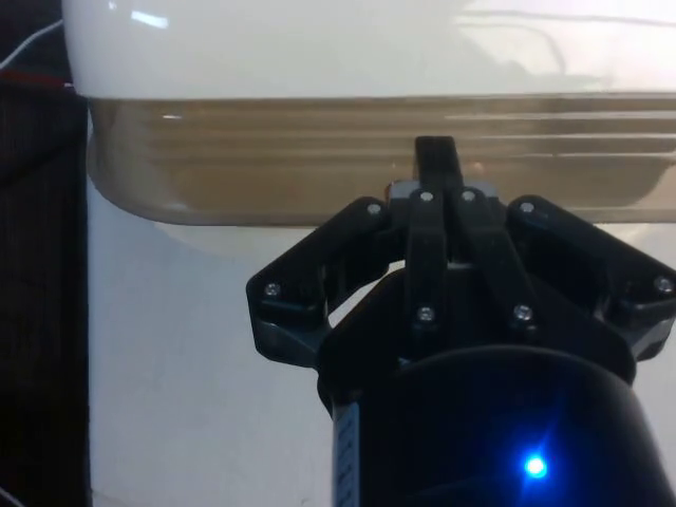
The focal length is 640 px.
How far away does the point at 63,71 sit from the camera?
1.289 meters

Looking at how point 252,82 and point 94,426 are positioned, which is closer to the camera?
point 252,82

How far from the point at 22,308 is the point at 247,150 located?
1.333 m

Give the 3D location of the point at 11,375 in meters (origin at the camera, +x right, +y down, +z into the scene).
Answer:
(-0.754, 0.254, 1.486)

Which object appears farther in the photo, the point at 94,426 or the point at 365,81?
the point at 94,426

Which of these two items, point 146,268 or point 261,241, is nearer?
point 261,241

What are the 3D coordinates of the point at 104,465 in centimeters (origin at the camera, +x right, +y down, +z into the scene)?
(-23.9, 20.4, 65.8)

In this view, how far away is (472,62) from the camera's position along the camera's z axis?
0.756ft

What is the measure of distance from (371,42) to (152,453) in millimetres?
537

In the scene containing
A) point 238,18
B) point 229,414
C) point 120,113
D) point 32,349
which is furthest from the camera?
point 32,349

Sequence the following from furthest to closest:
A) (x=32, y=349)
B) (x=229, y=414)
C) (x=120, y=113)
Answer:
(x=32, y=349) > (x=229, y=414) > (x=120, y=113)

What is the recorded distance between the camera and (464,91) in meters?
0.235

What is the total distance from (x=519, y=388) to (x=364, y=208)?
0.261 feet

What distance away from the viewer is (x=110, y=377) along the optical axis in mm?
613

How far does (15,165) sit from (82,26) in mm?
749

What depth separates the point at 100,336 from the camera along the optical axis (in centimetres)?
59.6

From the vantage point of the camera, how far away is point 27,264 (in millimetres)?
1369

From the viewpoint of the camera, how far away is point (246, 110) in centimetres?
25.1

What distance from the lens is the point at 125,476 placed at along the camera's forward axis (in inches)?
26.13

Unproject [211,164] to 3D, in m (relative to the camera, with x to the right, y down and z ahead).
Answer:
(-0.052, -0.041, 0.263)

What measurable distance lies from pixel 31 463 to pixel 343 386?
5.583ft

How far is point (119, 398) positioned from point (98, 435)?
0.174 ft

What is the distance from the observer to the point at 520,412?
11.2 centimetres
